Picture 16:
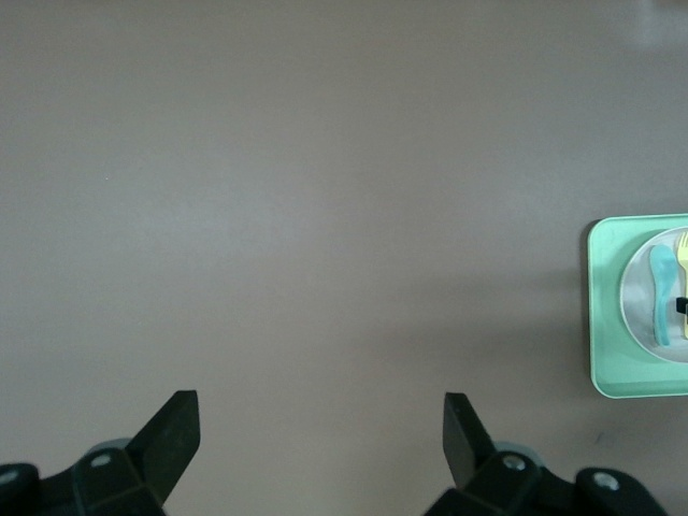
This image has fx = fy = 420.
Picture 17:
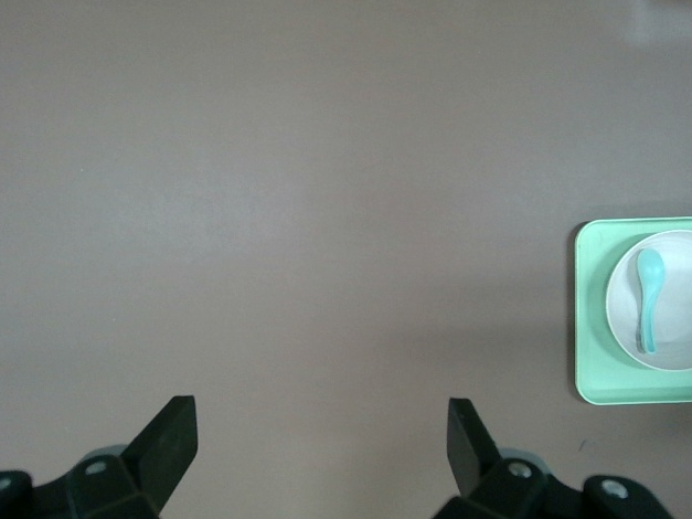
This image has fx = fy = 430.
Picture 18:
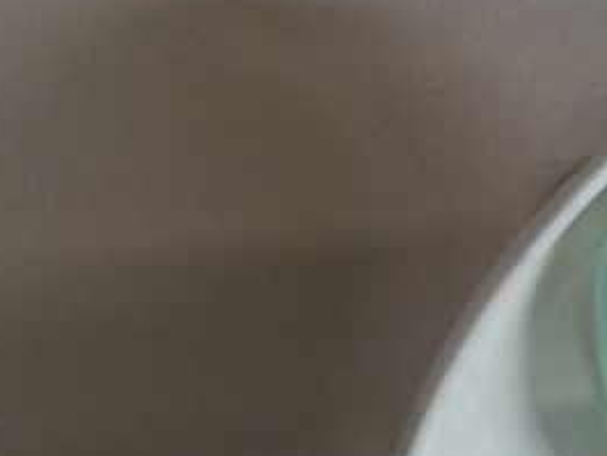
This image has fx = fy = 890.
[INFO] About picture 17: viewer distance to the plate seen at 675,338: 0.598 meters
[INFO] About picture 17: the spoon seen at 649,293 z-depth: 0.592 meters
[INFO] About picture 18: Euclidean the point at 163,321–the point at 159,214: 0.035 meters
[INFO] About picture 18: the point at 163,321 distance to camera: 0.289 meters
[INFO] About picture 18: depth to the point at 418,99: 0.290 meters
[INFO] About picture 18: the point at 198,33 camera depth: 0.266 meters
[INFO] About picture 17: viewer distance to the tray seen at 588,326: 0.606 meters
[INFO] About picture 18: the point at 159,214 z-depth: 0.279 meters
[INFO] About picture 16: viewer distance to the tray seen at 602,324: 0.608 meters
